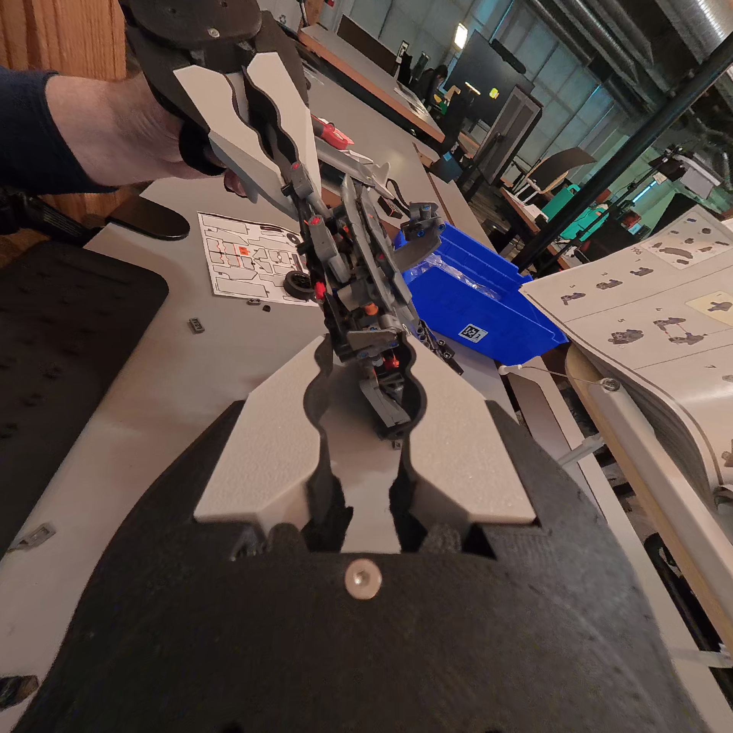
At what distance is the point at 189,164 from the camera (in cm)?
20.9

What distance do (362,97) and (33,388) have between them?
1800mm

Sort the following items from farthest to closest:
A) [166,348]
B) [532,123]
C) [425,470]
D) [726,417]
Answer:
[532,123], [166,348], [726,417], [425,470]

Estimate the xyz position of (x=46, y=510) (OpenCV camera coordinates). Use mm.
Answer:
(-189, 85, 181)

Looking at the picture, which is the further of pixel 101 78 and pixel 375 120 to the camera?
pixel 375 120

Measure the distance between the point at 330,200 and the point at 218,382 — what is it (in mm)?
455

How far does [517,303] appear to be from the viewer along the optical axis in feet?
2.127

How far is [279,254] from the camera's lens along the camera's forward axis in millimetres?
441

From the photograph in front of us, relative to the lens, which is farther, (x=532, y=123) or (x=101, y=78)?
(x=532, y=123)

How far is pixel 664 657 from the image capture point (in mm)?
45

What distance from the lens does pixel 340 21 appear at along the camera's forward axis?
4651 mm

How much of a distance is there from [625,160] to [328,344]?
1.084m

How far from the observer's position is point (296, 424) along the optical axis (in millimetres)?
84

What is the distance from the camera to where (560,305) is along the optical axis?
329mm

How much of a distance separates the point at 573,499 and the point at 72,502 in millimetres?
261

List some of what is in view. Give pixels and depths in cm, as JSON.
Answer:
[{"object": "curved grey panel", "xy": [416, 250], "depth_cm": 23.4}, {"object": "model", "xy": [357, 277], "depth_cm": 15.0}, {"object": "sticker sheet", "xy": [246, 257], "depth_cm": 40.2}]

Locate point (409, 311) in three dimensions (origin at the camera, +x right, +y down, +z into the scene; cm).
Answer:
(2.5, -3.1, 17.5)

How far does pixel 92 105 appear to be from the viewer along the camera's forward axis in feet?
0.778
